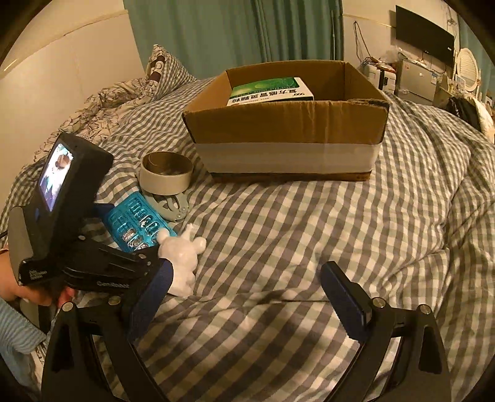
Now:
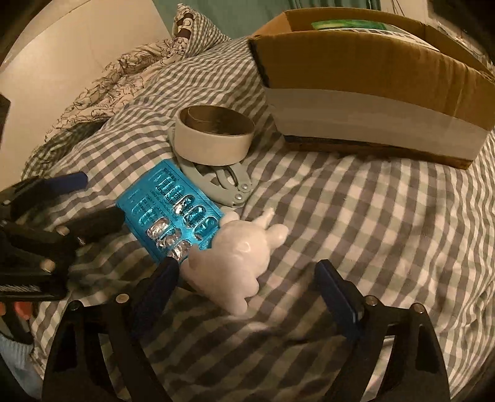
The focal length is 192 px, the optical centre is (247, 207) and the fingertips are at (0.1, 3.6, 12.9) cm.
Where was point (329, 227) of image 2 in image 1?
[229, 232]
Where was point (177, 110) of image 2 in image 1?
[143, 151]
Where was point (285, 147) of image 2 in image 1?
[213, 181]
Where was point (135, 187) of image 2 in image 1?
[115, 209]
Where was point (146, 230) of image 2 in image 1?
[122, 236]
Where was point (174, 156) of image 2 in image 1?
[140, 189]
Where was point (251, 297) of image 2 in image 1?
[192, 284]
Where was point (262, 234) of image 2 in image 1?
[188, 243]
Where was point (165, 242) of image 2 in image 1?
[133, 244]
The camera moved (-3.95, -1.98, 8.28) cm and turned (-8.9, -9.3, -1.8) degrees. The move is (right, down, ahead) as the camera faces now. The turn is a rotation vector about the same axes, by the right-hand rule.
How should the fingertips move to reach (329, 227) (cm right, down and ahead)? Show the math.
Same point in image 1: (229, 232)
Lens distortion: too large to triangulate
Depth ≈ 11.8 cm
Right of the camera ≈ 5.4 cm
Down from the camera ≈ 1.3 cm
From the fingertips = (right, down, depth) − fingertips = (5.4, 1.3, 11.8) − (0.1, 3.6, 12.9) = (5.3, -2.3, -1.1) cm
Is that point where the fingertips would close? no
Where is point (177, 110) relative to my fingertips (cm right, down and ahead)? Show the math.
Same point in image 1: (143, 151)
Lens distortion: too large to triangulate
Depth ≈ 24.2 cm
Right of the camera ≈ -10.3 cm
Down from the camera ≈ -14.3 cm
From the fingertips = (right, down, depth) − fingertips = (-10.3, -14.3, 24.2) − (0.1, 3.6, 12.9) = (-10.4, -17.9, 11.3) cm
Is that point where the fingertips would close? no
